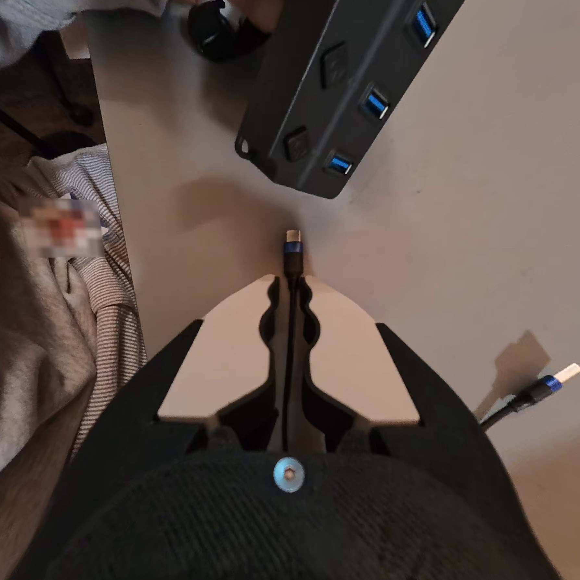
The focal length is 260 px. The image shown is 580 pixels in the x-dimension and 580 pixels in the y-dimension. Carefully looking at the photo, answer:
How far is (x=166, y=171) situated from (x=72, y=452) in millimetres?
204

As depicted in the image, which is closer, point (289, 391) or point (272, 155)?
point (272, 155)

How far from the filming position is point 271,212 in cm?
15.6

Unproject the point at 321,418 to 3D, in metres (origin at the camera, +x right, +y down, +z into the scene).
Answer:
(0.009, 0.036, 0.072)

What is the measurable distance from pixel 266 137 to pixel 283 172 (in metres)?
0.013

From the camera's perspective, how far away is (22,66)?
3.162 feet

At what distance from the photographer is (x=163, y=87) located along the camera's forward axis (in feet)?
0.549

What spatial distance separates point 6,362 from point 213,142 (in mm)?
167

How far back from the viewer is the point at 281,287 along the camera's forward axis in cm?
14.9

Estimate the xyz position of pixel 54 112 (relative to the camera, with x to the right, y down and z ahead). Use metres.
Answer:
(-0.830, -0.624, 0.935)

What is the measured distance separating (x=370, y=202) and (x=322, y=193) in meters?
0.055

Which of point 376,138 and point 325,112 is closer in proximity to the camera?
point 325,112

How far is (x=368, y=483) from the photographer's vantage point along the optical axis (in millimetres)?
49

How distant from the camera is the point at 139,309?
14.6 cm

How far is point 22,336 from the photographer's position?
165mm

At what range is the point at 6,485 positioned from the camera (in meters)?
0.151

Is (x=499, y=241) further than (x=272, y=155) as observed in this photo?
Yes

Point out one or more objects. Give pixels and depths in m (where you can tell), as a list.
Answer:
- blue ring (553, 383)
- hub (344, 83): 0.084 m
- small blue-ringed plug (293, 248): 0.144 m
